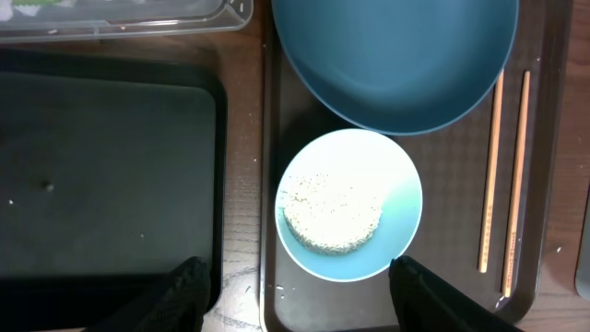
Q: How far away from the viewer does the point at (104,200) sit?
A: The camera is 235 mm from the point at (104,200).
Q: From where this photo was taken, how far away is the point at (458,112)?
A: The point at (458,112) sits about 239 mm away.
Q: Estimate the camera's range to the point at (485,31).
A: Around 254 mm.
Q: Does the point at (290,21) lie beyond 100 mm of the camera? Reply YES or NO.
A: YES
